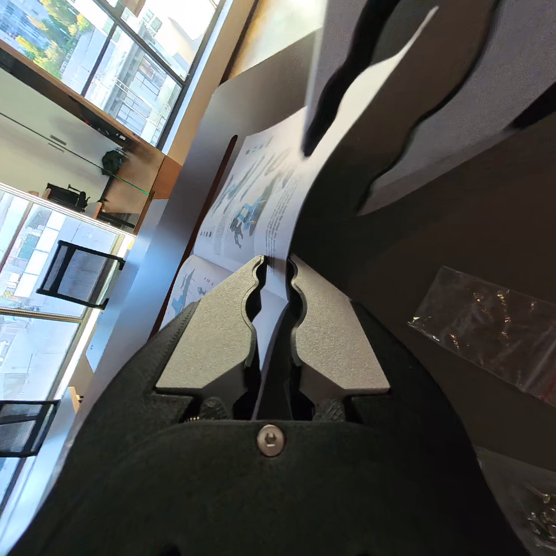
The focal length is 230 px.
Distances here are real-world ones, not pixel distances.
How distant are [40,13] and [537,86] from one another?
3910 mm

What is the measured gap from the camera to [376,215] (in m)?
0.202

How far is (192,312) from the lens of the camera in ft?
0.297

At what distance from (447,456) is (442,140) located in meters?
0.093

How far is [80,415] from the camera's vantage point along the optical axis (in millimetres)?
460

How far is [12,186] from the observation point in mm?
1837

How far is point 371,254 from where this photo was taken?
195mm

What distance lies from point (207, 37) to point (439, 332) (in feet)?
15.227

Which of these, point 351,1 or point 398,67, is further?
point 398,67

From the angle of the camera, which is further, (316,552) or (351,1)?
(351,1)

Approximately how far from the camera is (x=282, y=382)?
8.26 inches

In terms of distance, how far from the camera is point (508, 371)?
0.129 metres

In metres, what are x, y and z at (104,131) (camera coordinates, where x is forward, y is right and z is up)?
(2.163, -1.610, 1.363)

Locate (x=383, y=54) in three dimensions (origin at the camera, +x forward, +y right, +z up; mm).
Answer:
(117, 53, 112)

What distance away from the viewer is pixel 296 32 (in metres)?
2.475

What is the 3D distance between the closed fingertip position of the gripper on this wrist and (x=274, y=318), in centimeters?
8.0

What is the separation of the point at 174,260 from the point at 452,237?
15.25 inches

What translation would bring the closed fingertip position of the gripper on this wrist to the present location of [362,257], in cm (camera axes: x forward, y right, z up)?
(4.6, 7.3, 0.4)

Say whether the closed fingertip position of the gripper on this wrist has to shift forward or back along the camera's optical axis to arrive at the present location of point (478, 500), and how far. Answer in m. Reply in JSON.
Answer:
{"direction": "back", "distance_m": 0.108}

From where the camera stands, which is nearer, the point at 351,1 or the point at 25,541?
the point at 25,541

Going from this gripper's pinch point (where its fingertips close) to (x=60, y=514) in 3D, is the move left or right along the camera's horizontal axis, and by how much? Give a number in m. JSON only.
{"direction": "left", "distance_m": 0.040}

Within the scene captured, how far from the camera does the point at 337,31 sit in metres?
0.086

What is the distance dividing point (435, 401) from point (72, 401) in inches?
85.82

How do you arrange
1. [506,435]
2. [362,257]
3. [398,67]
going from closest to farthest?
[506,435], [362,257], [398,67]

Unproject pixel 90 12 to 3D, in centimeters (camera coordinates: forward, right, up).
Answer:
(239.7, -192.4, 272.7)

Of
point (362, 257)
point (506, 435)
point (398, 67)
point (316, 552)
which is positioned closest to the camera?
point (316, 552)

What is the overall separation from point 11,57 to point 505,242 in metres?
3.016
